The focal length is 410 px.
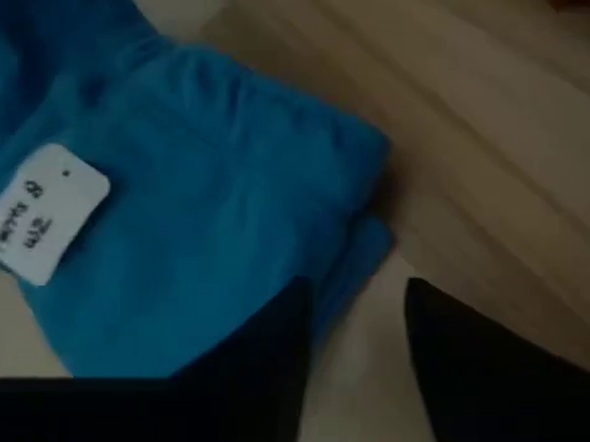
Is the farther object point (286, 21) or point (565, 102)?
point (286, 21)

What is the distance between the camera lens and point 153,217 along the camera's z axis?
154mm

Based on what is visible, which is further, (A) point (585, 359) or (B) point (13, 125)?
(B) point (13, 125)

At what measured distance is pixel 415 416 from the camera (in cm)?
13.3

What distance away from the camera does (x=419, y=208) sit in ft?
0.502

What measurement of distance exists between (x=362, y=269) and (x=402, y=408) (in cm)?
4.9

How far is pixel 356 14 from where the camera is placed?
0.191m

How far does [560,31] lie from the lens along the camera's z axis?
153 millimetres

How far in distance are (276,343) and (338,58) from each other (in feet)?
0.507

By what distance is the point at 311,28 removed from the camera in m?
0.199

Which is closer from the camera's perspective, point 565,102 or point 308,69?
point 565,102

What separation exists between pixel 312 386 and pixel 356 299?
0.035m

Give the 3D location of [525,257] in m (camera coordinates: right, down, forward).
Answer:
(0.079, 0.012, 0.134)

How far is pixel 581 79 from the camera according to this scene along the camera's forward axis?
0.144 metres

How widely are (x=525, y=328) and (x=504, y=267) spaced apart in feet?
0.069

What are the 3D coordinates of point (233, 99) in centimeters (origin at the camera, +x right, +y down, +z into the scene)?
(-2.3, -4.6, 15.7)

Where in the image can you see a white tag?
(43,214)

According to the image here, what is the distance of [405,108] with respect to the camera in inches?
6.61
